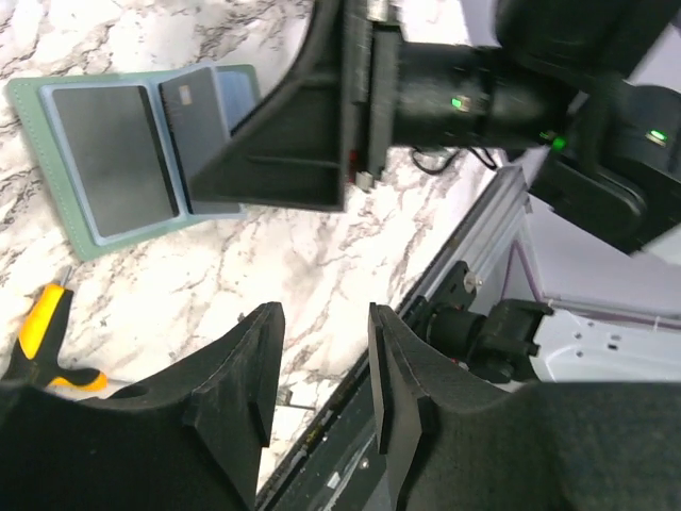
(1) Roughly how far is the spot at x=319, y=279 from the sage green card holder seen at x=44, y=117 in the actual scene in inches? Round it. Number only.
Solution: 10
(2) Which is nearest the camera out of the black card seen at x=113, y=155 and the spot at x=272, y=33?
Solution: black card seen at x=113, y=155
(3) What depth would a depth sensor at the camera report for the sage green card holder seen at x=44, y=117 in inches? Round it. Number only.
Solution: 9
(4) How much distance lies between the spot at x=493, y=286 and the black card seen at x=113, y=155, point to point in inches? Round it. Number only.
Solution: 22
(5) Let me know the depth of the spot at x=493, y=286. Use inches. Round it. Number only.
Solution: 26
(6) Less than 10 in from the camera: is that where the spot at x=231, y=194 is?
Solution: yep
